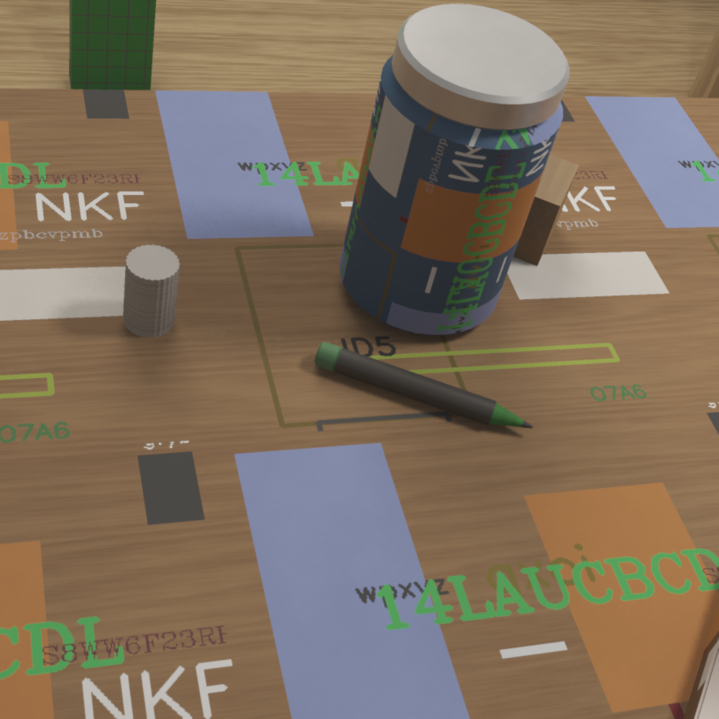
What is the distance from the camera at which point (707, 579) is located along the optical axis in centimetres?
45.1

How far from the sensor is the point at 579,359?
1.719 feet

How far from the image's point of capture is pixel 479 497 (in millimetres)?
459

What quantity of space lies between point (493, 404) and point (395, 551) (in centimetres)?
8.1

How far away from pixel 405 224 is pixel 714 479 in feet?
0.541

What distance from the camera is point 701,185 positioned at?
0.637 metres

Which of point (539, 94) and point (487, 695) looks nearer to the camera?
point (487, 695)

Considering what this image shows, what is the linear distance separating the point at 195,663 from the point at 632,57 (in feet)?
6.185

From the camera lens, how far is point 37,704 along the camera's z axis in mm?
370

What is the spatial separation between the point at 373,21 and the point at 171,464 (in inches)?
66.34

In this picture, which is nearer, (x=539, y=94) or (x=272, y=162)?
(x=539, y=94)

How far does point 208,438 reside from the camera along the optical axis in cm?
45.6

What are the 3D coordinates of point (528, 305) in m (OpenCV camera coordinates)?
(0.077, -0.025, 0.543)

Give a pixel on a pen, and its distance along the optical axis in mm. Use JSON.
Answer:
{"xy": [415, 386], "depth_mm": 482}

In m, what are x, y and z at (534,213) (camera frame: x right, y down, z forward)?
(0.080, -0.067, 0.546)

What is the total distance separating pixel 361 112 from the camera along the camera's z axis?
2.058ft

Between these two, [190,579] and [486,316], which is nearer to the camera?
[190,579]

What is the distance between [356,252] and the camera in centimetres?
50.2

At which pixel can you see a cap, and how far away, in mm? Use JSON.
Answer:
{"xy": [150, 290], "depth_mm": 468}
